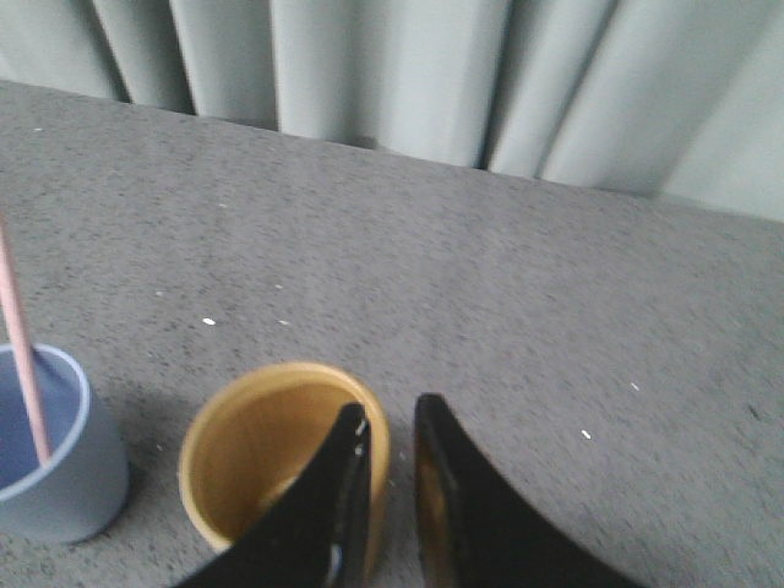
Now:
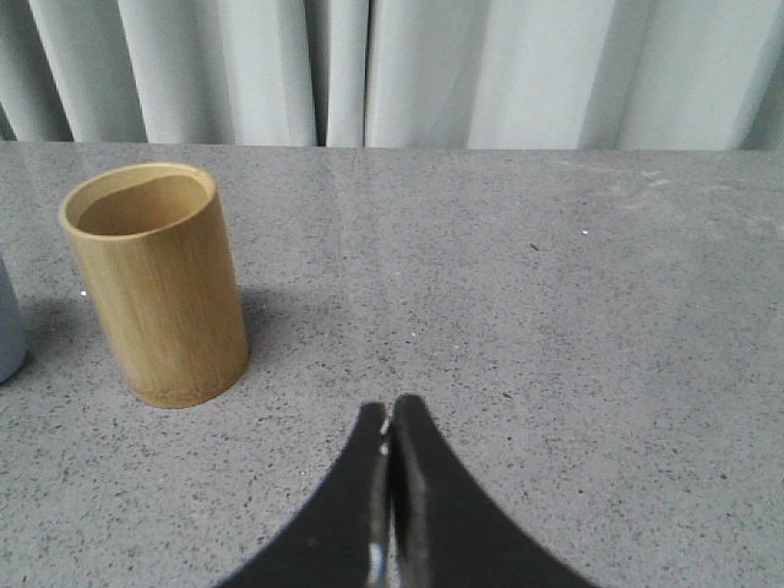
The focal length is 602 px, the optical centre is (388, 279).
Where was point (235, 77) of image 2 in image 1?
[396, 74]
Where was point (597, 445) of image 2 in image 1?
out of view
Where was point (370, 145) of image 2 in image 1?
[548, 177]
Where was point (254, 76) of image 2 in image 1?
[420, 79]
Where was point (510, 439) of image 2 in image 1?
out of view
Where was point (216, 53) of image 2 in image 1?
[377, 38]
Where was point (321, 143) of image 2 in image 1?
[483, 165]
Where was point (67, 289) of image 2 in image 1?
[178, 380]
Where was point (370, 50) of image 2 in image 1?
[583, 73]
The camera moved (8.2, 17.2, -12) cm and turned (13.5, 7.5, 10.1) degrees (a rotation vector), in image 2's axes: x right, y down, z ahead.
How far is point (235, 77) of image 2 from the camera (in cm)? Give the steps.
Same point in image 1: (396, 74)
Lens distortion: small
Corrected for the turn = (396, 74) rotated by (-13.5, -7.5, -10.1) degrees = (296, 230)
Parallax in y = 230 - 77 = 153 px
Pixels from centre = 230 - 279 = -49 px
Depth = (focal length * move down - pixels from centre * move ahead) / parallax = (602 * 17.2 - (-49) * (-12)) / 153 = (10354.4 - 588) / 153 = 9766.4 / 153 = 63.8 cm
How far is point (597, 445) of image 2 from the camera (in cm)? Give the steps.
Same point in image 1: out of view, so can't triangulate
Depth: about 35.3 cm
